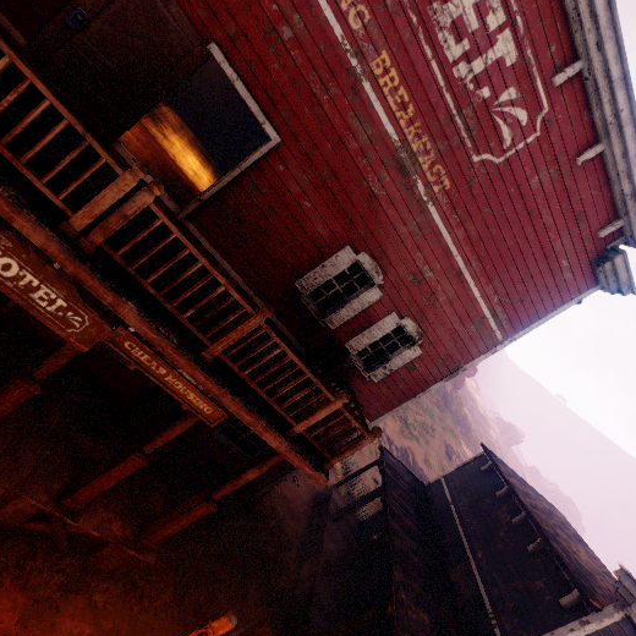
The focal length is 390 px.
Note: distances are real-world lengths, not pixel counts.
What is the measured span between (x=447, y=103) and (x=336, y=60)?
6.99 ft

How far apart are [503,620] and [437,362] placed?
6.10 meters

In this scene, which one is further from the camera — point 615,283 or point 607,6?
point 615,283

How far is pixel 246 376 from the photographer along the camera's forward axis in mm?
5368

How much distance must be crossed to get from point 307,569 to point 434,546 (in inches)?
160

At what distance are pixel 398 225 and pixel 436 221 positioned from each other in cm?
80

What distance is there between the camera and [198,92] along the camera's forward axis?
637 inches

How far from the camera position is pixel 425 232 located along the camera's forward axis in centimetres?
816

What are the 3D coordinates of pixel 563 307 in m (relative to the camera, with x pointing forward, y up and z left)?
(9.75, 0.26, -5.97)

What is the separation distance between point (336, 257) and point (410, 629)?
7.83 metres

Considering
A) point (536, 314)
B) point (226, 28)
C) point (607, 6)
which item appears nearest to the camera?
point (226, 28)

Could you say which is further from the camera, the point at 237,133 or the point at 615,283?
the point at 237,133

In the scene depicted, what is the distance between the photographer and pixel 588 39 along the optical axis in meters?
6.70

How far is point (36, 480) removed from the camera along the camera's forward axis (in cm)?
628

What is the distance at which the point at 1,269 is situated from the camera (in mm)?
3992

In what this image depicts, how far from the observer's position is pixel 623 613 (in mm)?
8202

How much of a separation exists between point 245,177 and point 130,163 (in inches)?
77.3

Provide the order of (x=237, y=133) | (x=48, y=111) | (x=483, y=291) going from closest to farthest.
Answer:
(x=48, y=111)
(x=483, y=291)
(x=237, y=133)

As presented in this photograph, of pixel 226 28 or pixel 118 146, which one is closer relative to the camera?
pixel 226 28

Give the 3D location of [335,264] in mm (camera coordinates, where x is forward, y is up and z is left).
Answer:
(8123, 1112, -359)

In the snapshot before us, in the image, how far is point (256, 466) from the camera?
6.92 meters

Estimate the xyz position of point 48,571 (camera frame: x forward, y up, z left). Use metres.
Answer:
(6.62, -4.31, 4.59)

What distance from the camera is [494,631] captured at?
9.35 m
